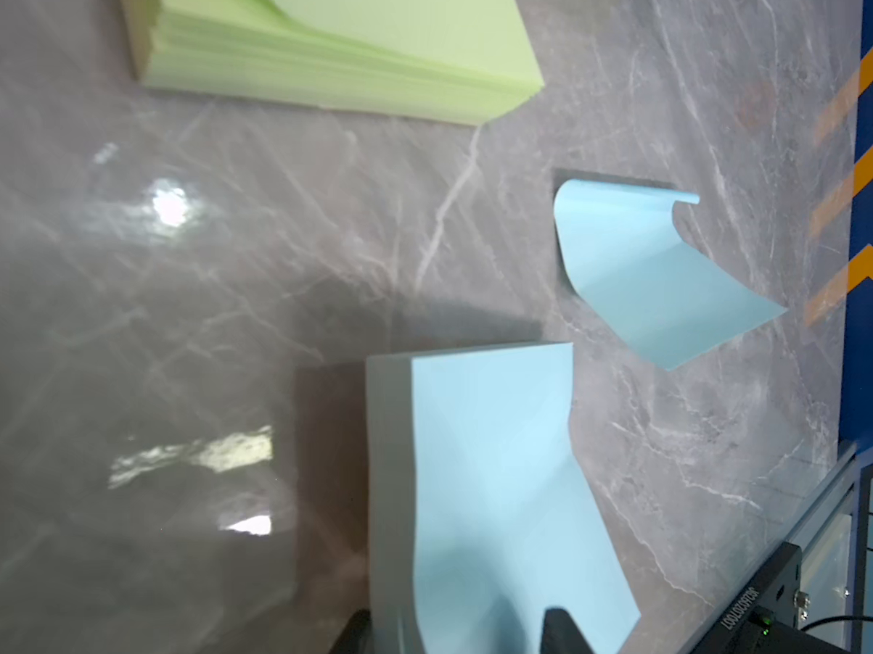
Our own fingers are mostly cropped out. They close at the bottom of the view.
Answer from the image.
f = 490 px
**Question:** I want to know the distance between the gripper fingertips and the blue page located at <664, 296>.
1. 252 mm
2. 174 mm
3. 120 mm
**Answer:** 3

